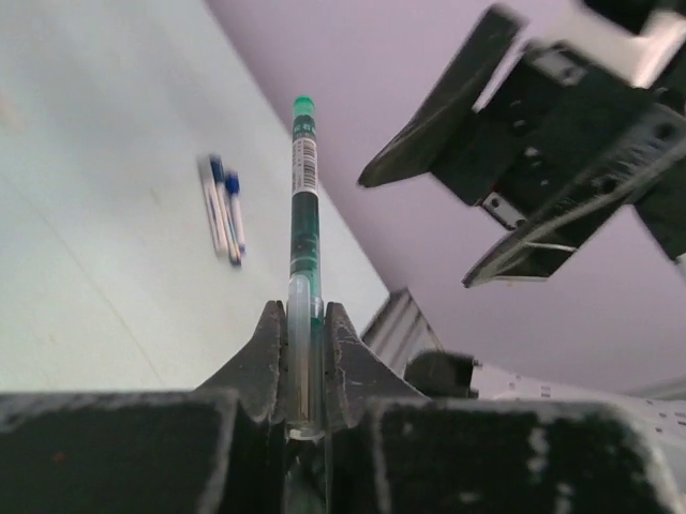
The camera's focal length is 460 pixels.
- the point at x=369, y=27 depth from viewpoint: 676 millimetres.
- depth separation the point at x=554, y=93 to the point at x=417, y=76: 422 millimetres.
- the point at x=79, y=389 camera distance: 314 millimetres.
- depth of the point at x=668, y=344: 681 millimetres.
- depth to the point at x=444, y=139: 278 millimetres.
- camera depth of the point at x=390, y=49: 677 millimetres.
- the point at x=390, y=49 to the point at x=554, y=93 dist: 476 millimetres.
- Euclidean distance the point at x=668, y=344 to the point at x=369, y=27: 630 millimetres.
